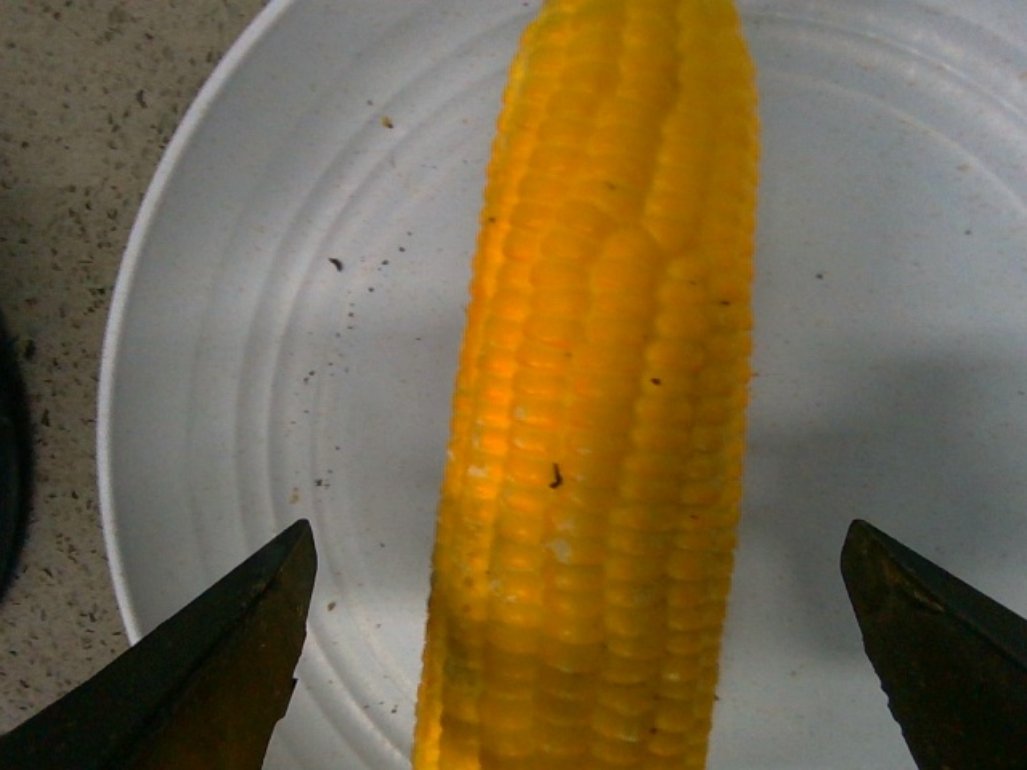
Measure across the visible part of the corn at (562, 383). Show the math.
True size ≈ 4.2 cm
Endpoints: (459, 372), (744, 404)
Apparent size = √((744 − 459)² + (404 − 372)²) = 287 px
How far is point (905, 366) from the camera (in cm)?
12.1
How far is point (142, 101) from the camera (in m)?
0.14
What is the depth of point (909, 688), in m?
0.09
